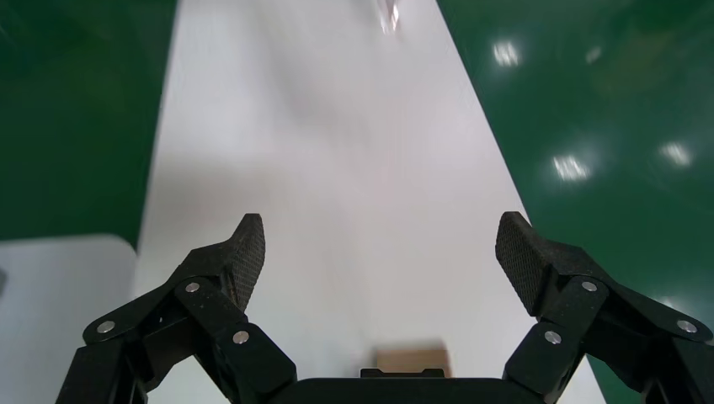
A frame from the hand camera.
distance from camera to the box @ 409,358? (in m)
0.47 m.
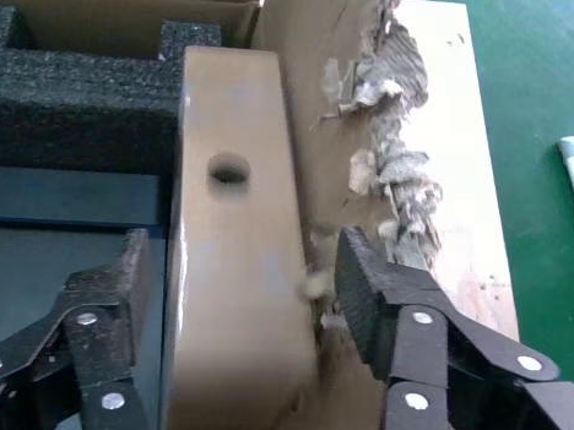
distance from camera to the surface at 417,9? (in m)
1.20 m.
